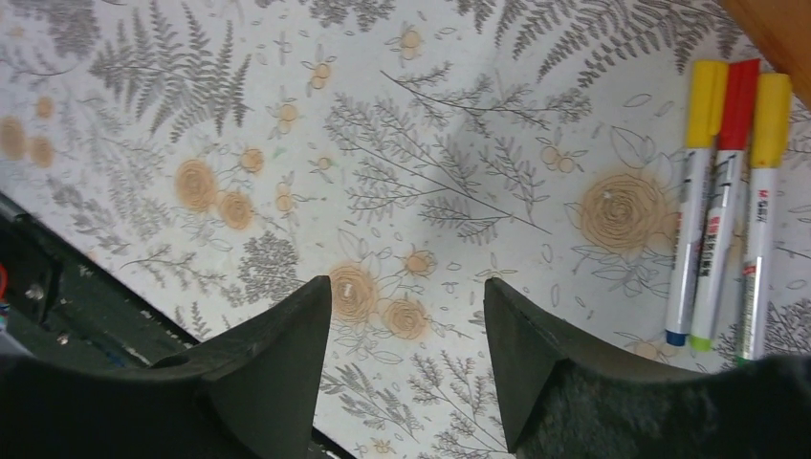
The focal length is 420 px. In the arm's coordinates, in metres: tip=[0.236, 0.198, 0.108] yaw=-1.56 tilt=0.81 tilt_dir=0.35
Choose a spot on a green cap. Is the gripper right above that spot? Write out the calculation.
Green cap: pixel (702, 343)
Going straight down, the gripper lands at: (467, 241)
Error right in the picture ≈ 0.122 m
Error up in the picture ≈ -0.045 m
Picture right, in the arm's axes = (cos(yaw), sin(yaw)) = (cos(-1.56), sin(-1.56)) = (0.011, -1.000)
Picture up, in the arm's axes = (-sin(yaw), cos(yaw)) = (1.000, 0.011)
Move = error right × picture right + error up × picture up = 0.122 × (0.011, -1.000) + (-0.045) × (1.000, 0.011) = (-0.044, -0.122) m
New position = tip + move = (0.236, 0.198) + (-0.044, -0.122) = (0.192, 0.076) m
Distance to move = √((-0.044)² + (-0.122)²) = 0.130 m
Lined up (within 0.02 m)? 0.130 ≥ 0.02, so no
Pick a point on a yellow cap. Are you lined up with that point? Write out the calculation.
Yellow cap: pixel (708, 90)
Going straight down, the gripper lands at: (467, 241)
Error right in the picture ≈ 0.114 m
Error up in the picture ≈ 0.078 m
Picture right, in the arm's axes = (cos(yaw), sin(yaw)) = (cos(-1.56), sin(-1.56)) = (0.011, -1.000)
Picture up, in the arm's axes = (-sin(yaw), cos(yaw)) = (1.000, 0.011)
Move = error right × picture right + error up × picture up = 0.114 × (0.011, -1.000) + 0.078 × (1.000, 0.011) = (0.079, -0.113) m
New position = tip + move = (0.236, 0.198) + (0.079, -0.113) = (0.315, 0.085) m
Distance to move = √(0.079² + (-0.113)²) = 0.138 m
Lined up (within 0.02 m)? 0.138 ≥ 0.02, so no
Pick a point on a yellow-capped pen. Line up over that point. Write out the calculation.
Yellow-capped pen: pixel (773, 102)
Going straight down, the gripper lands at: (467, 241)
Error right in the picture ≈ 0.139 m
Error up in the picture ≈ 0.071 m
Picture right, in the arm's axes = (cos(yaw), sin(yaw)) = (cos(-1.56), sin(-1.56)) = (0.011, -1.000)
Picture up, in the arm's axes = (-sin(yaw), cos(yaw)) = (1.000, 0.011)
Move = error right × picture right + error up × picture up = 0.139 × (0.011, -1.000) + 0.071 × (1.000, 0.011) = (0.073, -0.138) m
New position = tip + move = (0.236, 0.198) + (0.073, -0.138) = (0.309, 0.060) m
Distance to move = √(0.073² + (-0.138)²) = 0.156 m
Lined up before the move (within 0.02 m)? 0.156 ≥ 0.02, so no
